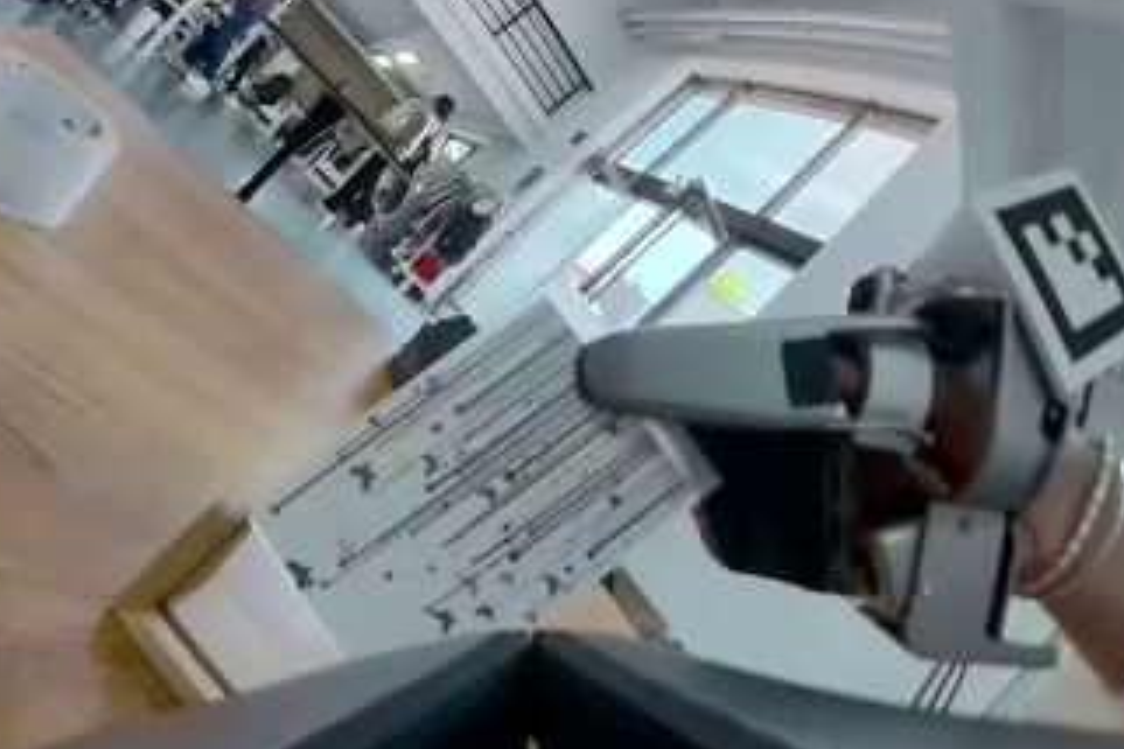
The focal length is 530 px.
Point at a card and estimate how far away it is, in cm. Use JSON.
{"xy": [477, 477], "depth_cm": 16.9}
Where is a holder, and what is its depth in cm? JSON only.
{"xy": [201, 603], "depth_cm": 15.2}
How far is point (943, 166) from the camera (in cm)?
293.7
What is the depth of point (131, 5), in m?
2.988
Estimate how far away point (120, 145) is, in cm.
45.4
